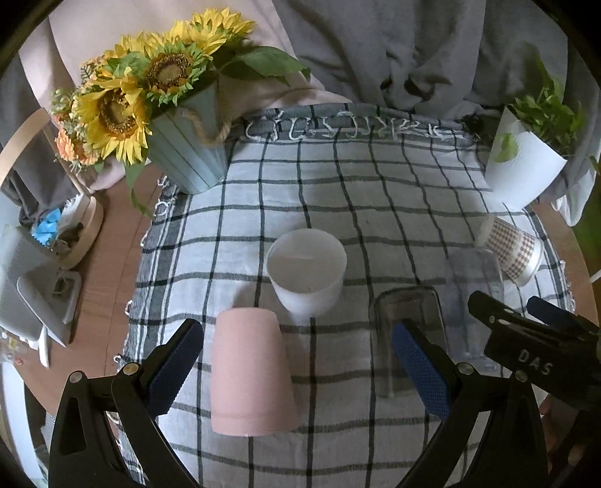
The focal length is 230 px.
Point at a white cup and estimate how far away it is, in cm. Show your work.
Location: (306, 276)
Opposite edges: (274, 289), (345, 252)
Span in pixels = sqrt((345 - 274)**2 + (289 - 252)**2) = 80 px
Physical span ~ 6.7 cm
Distance = focal length * physical span / span in pixels = 230 * 6.7 / 80 = 19.3 cm
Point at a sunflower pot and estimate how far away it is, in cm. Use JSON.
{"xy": [187, 149], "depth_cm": 25.6}
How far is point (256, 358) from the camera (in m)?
0.165
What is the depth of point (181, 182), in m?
0.313
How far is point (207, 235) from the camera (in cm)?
29.5
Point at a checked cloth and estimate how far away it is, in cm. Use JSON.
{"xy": [375, 195], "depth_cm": 30.2}
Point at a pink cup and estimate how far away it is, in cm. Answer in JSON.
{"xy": [249, 371], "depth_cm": 15.6}
